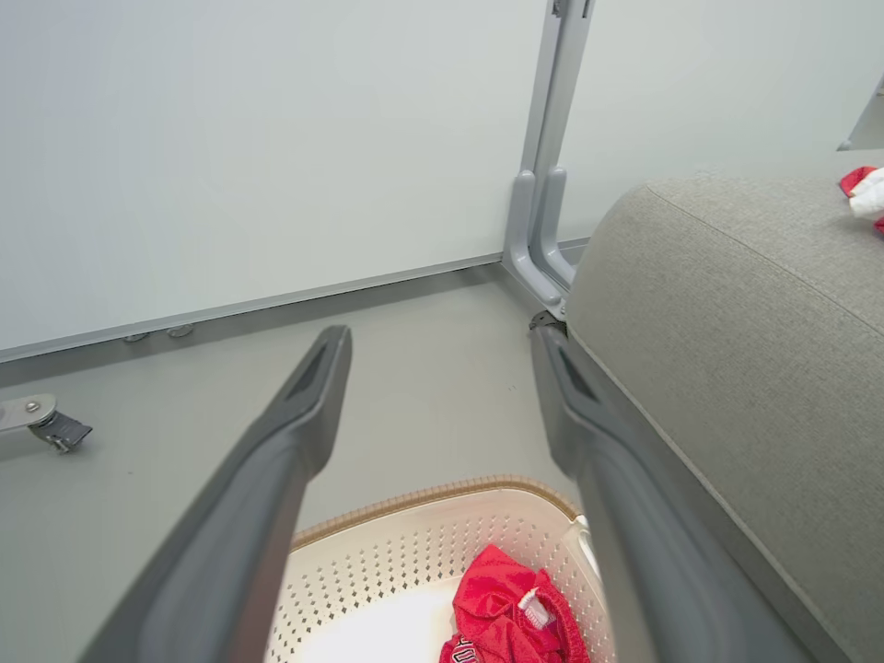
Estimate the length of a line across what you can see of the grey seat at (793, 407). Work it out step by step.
Actual size ≈ 43.9 cm
Opposite edges: (793, 177), (793, 628)
Size in the image = 628 - 177 = 451 px
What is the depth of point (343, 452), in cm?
58.5
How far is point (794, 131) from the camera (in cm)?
98.8
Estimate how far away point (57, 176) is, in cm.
49.7
